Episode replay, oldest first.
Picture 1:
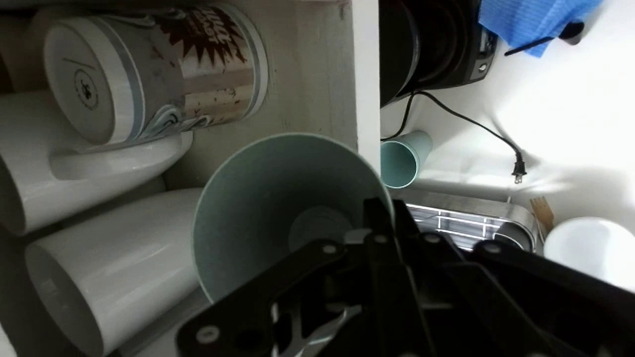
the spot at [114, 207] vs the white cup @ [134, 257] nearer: The white cup @ [134, 257]
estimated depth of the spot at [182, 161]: 37 cm
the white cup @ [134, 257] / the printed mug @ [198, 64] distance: 15 cm
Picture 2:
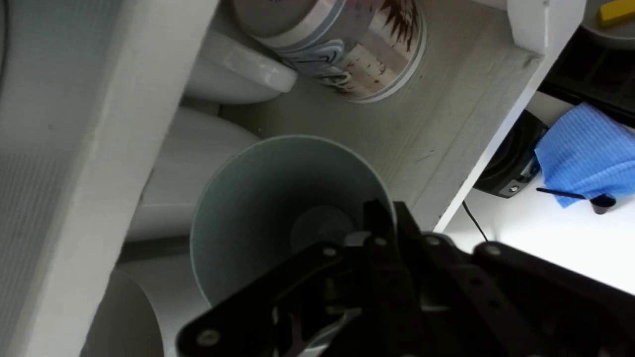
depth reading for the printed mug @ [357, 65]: 22 cm
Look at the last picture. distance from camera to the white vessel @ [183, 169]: 23 cm
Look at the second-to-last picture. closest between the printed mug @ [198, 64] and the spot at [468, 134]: The printed mug @ [198, 64]
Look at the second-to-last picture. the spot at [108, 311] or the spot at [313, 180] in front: The spot at [313, 180]
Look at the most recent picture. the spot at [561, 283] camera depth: 10 cm
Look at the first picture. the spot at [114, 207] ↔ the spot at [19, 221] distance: 7 cm
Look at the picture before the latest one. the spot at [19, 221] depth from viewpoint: 24 cm
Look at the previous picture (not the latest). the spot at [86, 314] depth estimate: 25 cm
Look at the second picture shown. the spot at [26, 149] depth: 10 cm
